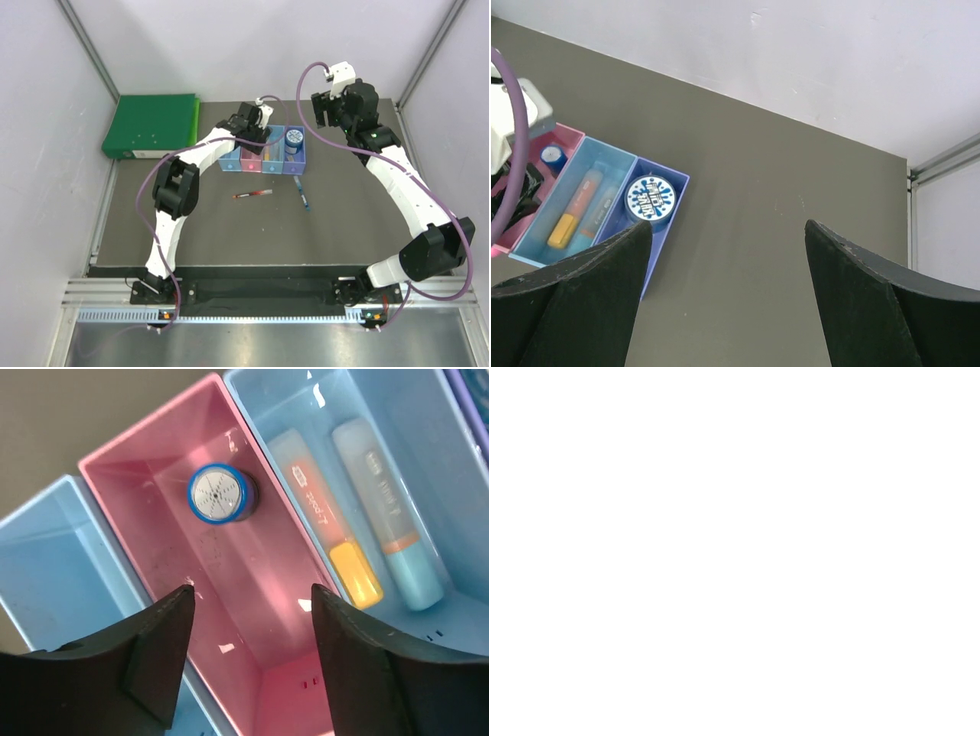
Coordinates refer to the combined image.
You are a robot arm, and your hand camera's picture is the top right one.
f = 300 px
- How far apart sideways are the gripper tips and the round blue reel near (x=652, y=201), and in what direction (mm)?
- 102 millimeters left
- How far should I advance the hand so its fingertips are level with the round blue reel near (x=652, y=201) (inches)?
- About 5.8 inches
